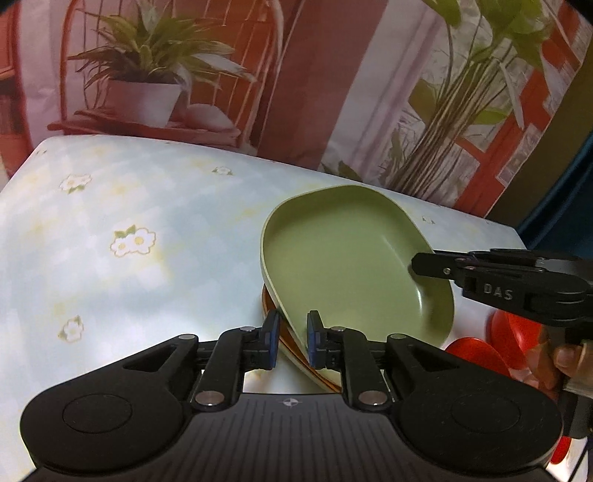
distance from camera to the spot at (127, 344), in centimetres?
17.7 cm.
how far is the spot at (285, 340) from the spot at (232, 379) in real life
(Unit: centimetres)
9.7 cm.
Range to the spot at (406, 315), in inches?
8.0 in.
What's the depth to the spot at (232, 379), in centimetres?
6.8 cm.
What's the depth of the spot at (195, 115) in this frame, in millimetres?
411 mm.
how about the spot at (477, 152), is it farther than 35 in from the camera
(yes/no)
No.
